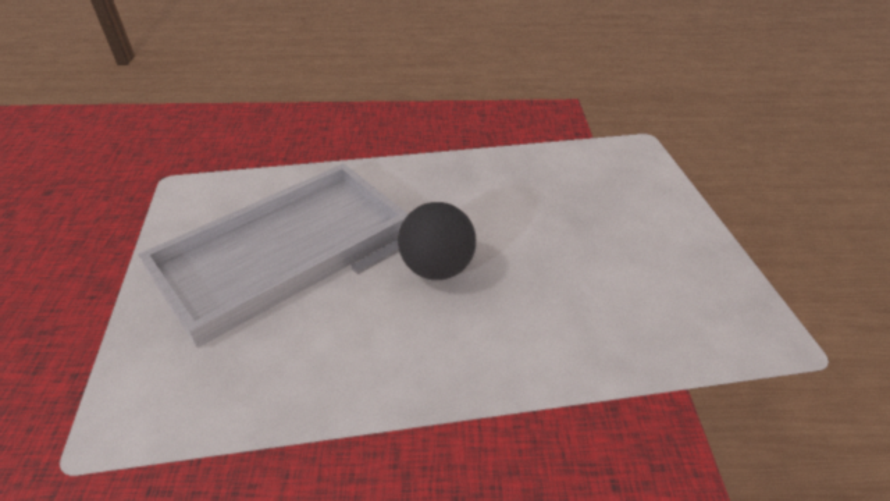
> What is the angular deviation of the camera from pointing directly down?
47 degrees.
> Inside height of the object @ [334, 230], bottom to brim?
0.011 meters.
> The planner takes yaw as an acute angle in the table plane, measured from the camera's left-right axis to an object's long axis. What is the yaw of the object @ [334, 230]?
40 degrees.
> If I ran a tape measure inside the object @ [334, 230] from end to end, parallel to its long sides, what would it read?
0.167 meters.
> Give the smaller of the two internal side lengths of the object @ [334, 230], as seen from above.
0.083 meters.
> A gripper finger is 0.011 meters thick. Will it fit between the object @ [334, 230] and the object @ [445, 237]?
Yes.
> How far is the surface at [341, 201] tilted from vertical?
90 degrees.
